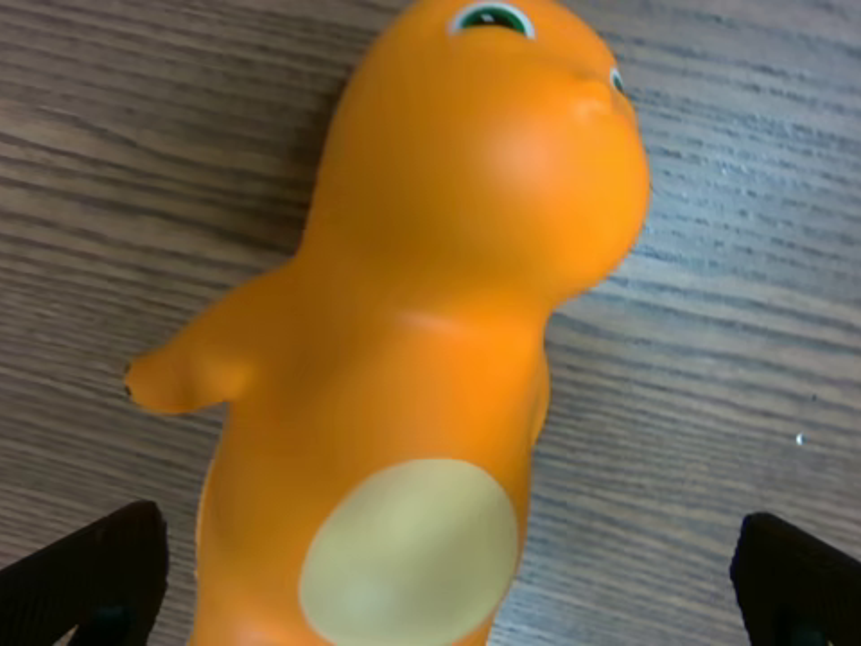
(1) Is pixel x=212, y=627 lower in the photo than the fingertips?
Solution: Yes.
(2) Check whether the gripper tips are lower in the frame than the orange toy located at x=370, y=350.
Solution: Yes.
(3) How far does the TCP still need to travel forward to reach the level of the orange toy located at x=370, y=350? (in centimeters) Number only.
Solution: 1.6
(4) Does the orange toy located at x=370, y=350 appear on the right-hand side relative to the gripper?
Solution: No.
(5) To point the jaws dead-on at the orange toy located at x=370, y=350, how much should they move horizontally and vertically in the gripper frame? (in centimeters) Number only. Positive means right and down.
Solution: (-1.3, -2.5)
